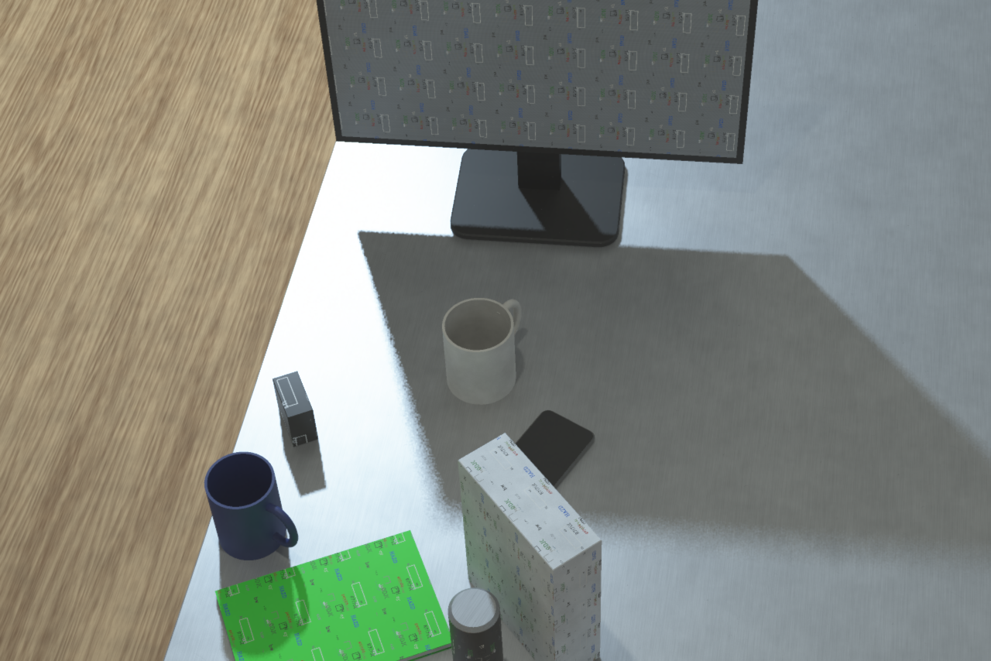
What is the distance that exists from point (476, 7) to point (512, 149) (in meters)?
0.234

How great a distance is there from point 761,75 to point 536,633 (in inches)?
38.85

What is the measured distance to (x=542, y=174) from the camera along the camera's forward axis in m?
2.362

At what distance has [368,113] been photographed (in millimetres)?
2300

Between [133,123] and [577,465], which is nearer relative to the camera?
[577,465]

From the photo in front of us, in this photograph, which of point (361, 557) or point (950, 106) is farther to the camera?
point (950, 106)

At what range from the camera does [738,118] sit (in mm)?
2233

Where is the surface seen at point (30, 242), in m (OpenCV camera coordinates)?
(-0.846, -0.160, 3.286)

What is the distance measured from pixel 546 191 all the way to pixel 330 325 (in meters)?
0.348

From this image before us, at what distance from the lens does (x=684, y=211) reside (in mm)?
2360

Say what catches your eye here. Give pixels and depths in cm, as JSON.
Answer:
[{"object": "mug", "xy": [252, 521], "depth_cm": 197.7}, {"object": "book", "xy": [339, 608], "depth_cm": 197.3}]

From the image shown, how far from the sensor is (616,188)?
2.378m

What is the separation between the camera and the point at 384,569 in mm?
2004

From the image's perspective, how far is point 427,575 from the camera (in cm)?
199.7

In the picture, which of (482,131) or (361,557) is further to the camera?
(482,131)

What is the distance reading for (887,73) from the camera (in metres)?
2.519

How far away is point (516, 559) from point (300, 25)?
2057 millimetres

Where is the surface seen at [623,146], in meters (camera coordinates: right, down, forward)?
(0.163, -0.234, 2.293)
